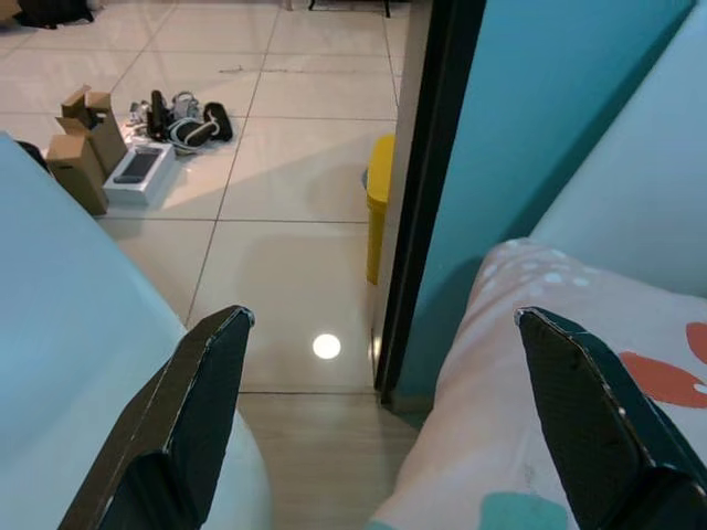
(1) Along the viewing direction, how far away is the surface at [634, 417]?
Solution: 73 mm.
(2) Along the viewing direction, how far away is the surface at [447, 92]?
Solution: 417 mm.
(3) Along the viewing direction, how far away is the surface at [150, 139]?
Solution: 1493 mm.
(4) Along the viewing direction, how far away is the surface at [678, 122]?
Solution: 387 mm.
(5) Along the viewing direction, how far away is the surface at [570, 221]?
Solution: 439 mm.
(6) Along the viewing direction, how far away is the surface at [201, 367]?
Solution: 81 mm.
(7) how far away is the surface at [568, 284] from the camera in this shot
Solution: 390 mm.
